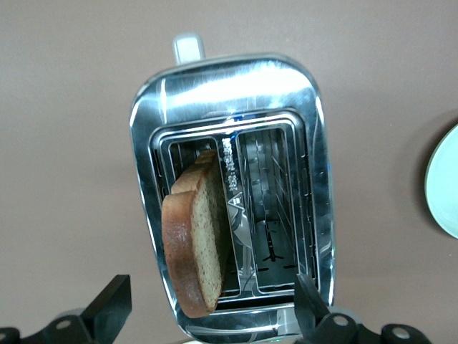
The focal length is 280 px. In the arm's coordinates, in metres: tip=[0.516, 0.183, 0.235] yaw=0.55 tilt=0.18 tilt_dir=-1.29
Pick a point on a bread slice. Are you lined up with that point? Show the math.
Bread slice: pixel (196, 232)
Going straight down, the gripper lands at: (226, 207)
Error right in the picture ≈ -0.015 m
Error up in the picture ≈ 0.016 m, after correcting for the viewing angle (in raw pixels, the point is below the landing spot)
Picture right, in the arm's axes = (cos(yaw), sin(yaw)) = (cos(0.55), sin(0.55)) = (0.853, 0.523)
Picture up, in the arm's axes = (-sin(yaw), cos(yaw)) = (-0.523, 0.853)
Move = error right × picture right + error up × picture up = -0.015 × (0.853, 0.523) + 0.016 × (-0.523, 0.853) = (-0.021, 0.006) m
New position = tip + move = (0.516, 0.183) + (-0.021, 0.006) = (0.495, 0.189) m
Length of the move = √((-0.021)² + 0.006²) = 0.022 m
Lined up (within 0.02 m)? 0.022 ≥ 0.02, so no
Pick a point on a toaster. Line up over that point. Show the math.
Toaster: pixel (250, 107)
Going straight down, the gripper lands at: (226, 207)
Error right in the picture ≈ 0.023 m
Error up in the picture ≈ 0.097 m
Picture right, in the arm's axes = (cos(yaw), sin(yaw)) = (cos(0.55), sin(0.55)) = (0.853, 0.523)
Picture up, in the arm's axes = (-sin(yaw), cos(yaw)) = (-0.523, 0.853)
Move = error right × picture right + error up × picture up = 0.023 × (0.853, 0.523) + 0.097 × (-0.523, 0.853) = (-0.031, 0.095) m
New position = tip + move = (0.516, 0.183) + (-0.031, 0.095) = (0.485, 0.278) m
Length of the move = √((-0.031)² + 0.095²) = 0.100 m
Lined up before moving (within 0.02 m)? 0.100 ≥ 0.02, so no
